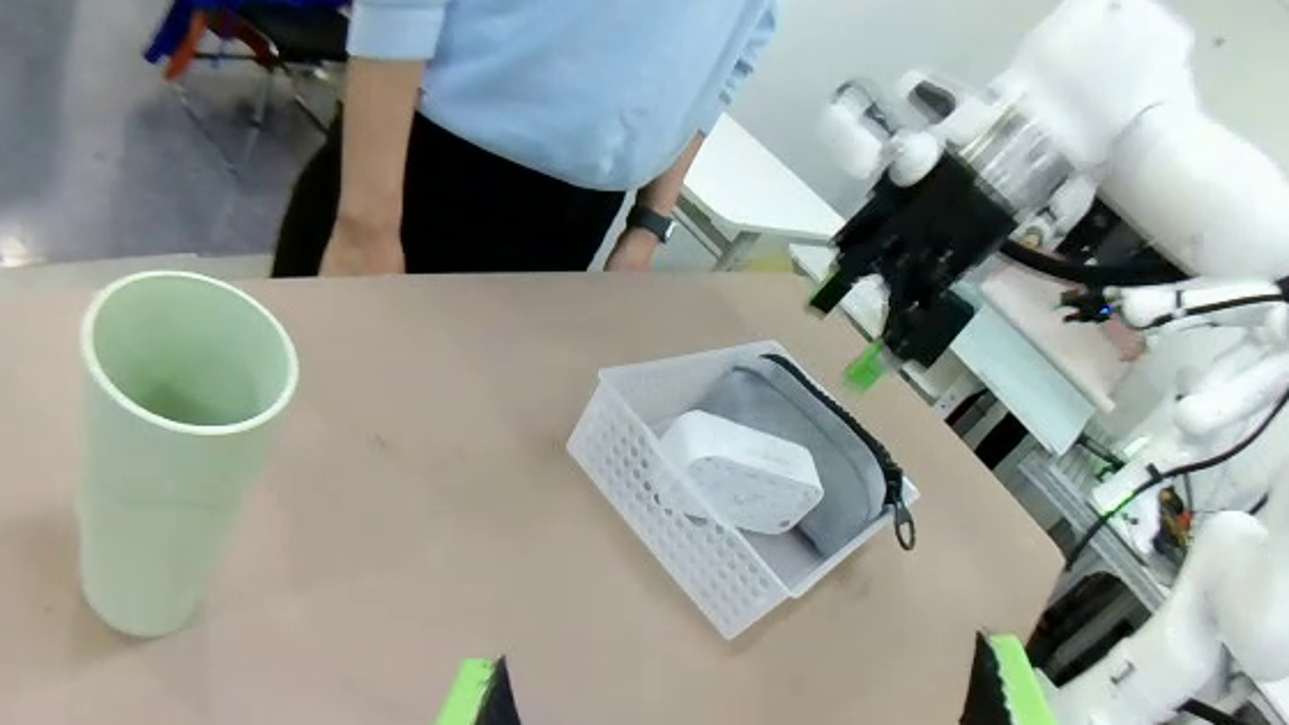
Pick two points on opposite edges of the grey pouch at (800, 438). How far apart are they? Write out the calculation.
Physical size ≈ 18.3 cm
Edges: (741, 365), (870, 524)
Size in pixels = √((870 - 741)² + (524 - 365)²) = 205 px
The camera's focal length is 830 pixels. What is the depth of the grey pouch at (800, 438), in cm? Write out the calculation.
Depth = focal length × physical size / size in pixels = 830 × 18.3 / 205 = 74.1 cm
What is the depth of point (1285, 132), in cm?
229.4
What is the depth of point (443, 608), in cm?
46.1
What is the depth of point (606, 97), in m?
0.766
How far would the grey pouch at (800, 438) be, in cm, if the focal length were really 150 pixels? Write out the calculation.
Depth = focal length × physical size / size in pixels = 150 × 18.3 / 205 = 13.4 cm
